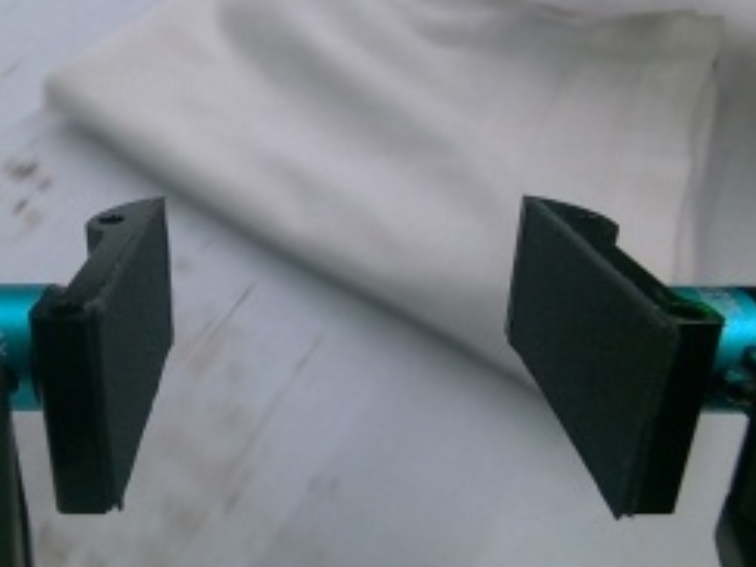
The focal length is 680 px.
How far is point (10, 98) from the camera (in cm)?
21.6
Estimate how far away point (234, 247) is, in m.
0.193
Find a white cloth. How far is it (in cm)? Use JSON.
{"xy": [343, 91], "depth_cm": 22.3}
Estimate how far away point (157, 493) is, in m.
0.149
